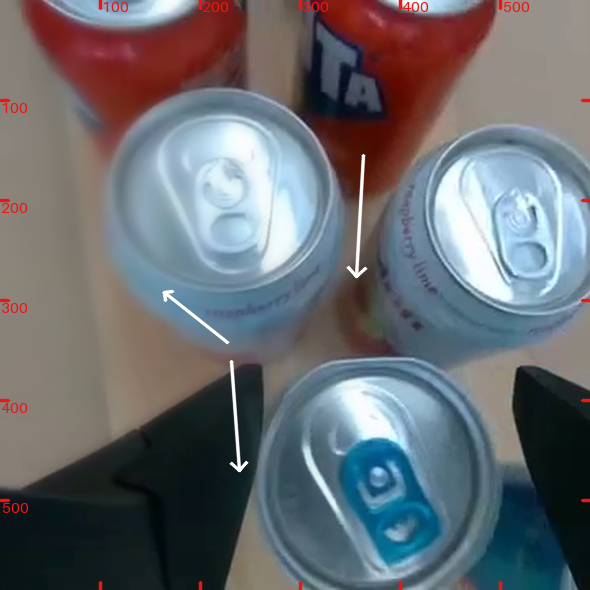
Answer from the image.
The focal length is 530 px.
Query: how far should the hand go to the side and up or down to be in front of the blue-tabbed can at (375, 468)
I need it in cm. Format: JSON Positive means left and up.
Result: {"left_cm": 0.5, "up_cm": -0.9}
